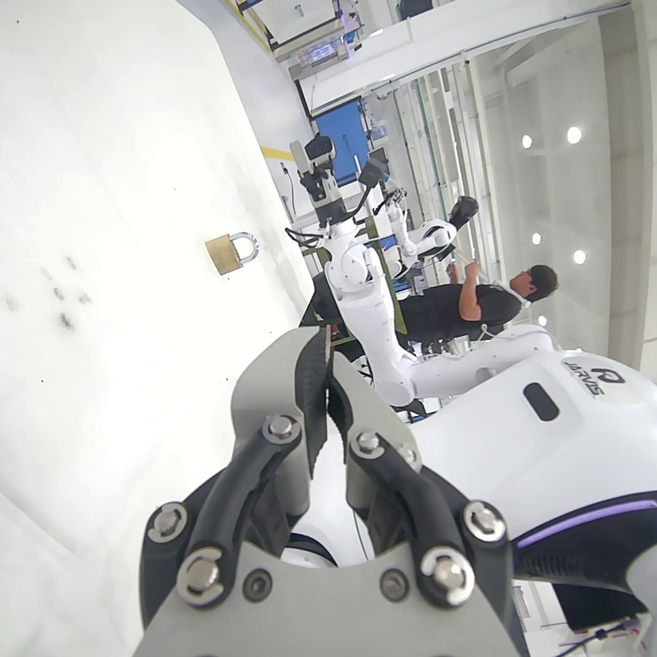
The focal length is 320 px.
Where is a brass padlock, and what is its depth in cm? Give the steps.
Location: (227, 260)
Edges: (227, 235), (241, 266)
Apparent size = √((241 − 227)² + (266 − 235)²) = 34 px
Actual size ≈ 4.2 cm
Distance = focal length × actual size ÷ apparent size = 320 × 4.2 ÷ 34 = 39.5 cm
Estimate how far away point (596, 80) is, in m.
3.231
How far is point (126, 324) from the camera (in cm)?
25.5
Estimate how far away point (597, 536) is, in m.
0.308
